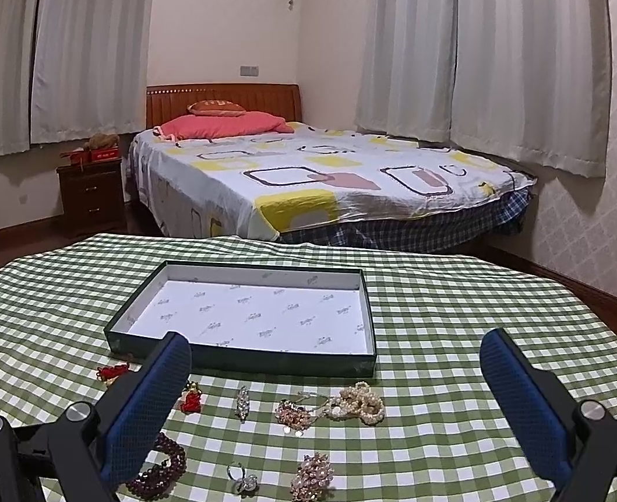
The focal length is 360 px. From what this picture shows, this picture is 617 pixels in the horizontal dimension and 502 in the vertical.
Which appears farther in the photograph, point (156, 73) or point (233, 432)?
point (156, 73)

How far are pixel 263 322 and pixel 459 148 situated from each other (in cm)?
179.0

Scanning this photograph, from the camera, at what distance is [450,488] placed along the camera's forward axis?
0.240 m

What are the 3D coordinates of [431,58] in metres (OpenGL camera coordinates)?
(0.692, 1.101, -1.745)

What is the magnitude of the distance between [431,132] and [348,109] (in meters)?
0.902

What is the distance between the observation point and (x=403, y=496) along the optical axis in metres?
0.239

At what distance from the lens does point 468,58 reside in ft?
5.198

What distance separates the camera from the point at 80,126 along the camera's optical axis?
80.88 inches

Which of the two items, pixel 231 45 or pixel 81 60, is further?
pixel 231 45

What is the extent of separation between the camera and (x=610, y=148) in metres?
1.136

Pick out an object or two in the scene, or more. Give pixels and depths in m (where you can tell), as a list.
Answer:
- pearl strand [358,402]
- silver ring [238,474]
- brooch [242,402]: 0.341 m

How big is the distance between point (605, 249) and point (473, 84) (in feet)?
3.592

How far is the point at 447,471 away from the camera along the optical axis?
0.258 metres

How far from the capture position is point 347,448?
0.294 m

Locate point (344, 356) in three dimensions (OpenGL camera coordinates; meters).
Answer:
(0.037, -0.113, -0.370)

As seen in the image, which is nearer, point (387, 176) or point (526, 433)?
point (526, 433)

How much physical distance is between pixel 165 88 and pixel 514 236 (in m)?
2.583

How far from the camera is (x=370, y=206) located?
0.965 meters
